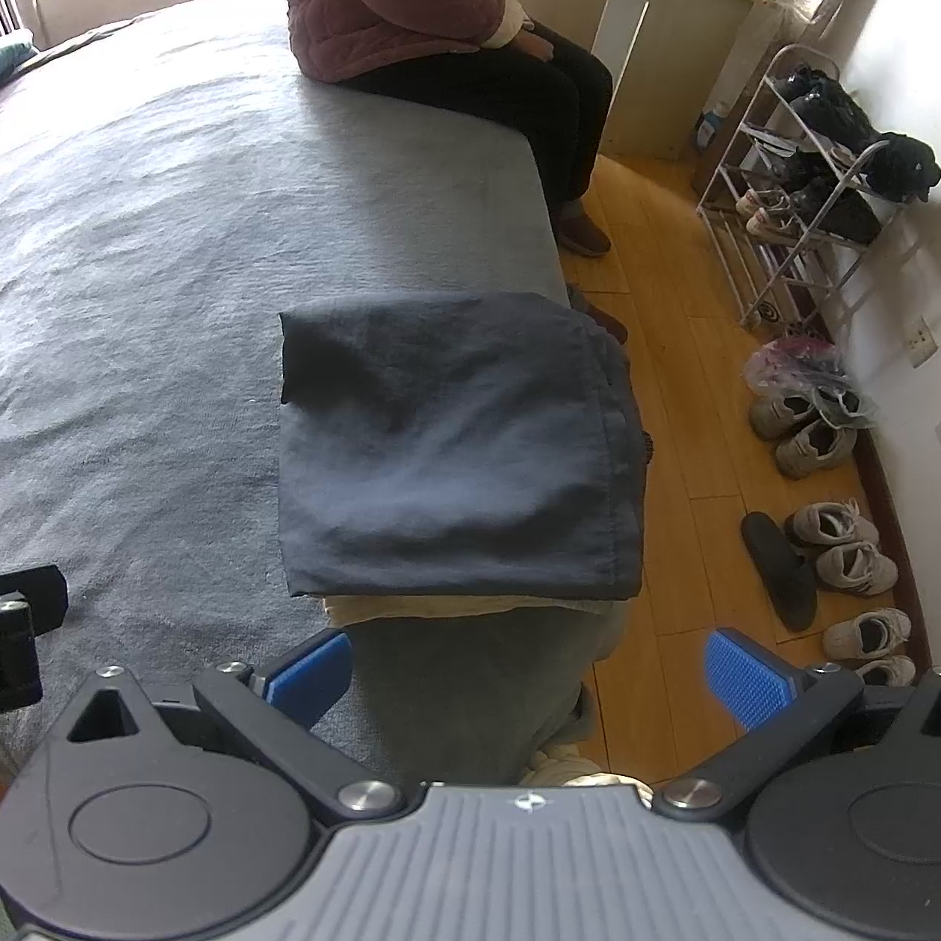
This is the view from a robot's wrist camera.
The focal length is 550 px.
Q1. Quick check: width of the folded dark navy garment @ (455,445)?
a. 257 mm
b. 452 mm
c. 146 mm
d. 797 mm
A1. a

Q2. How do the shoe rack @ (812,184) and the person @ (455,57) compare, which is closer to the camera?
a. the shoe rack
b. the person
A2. b

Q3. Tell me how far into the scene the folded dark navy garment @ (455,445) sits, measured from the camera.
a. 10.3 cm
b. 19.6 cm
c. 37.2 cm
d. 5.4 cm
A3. c

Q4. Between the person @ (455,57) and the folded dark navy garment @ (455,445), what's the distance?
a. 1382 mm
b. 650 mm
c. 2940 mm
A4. b

